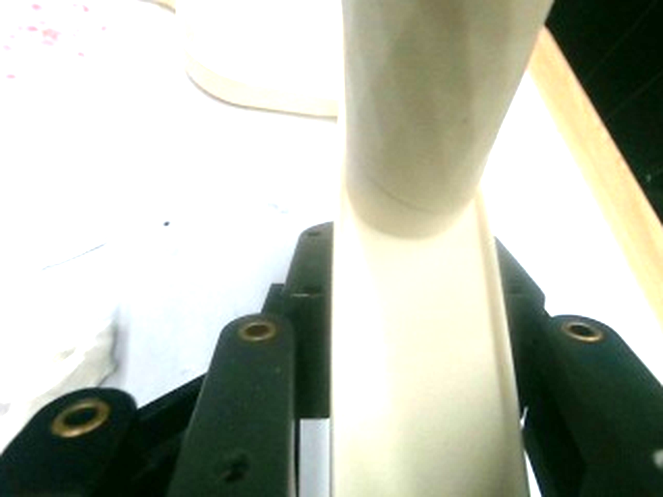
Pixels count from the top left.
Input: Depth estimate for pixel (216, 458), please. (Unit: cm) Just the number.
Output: 5.1
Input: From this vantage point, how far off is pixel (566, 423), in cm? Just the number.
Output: 5.8
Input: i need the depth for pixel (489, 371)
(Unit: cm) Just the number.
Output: 7.1
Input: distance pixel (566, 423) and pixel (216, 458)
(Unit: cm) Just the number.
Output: 4.5
